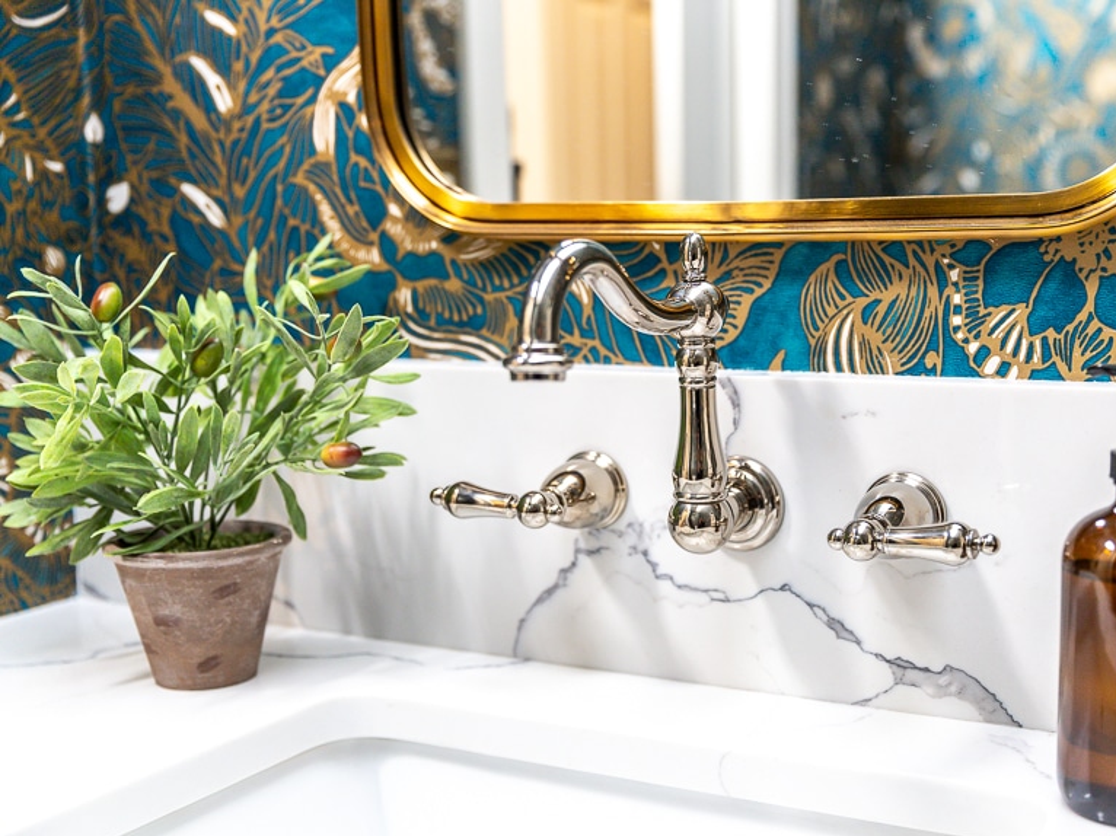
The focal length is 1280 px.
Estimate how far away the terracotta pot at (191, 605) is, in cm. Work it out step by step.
Edges: (111, 557), (281, 557)
Real size: about 12.8 cm
Apparent size = 281 - 111 = 170 px
Distance = focal length * real size / apparent size = 1280 * 12.8 / 170 = 96.4 cm
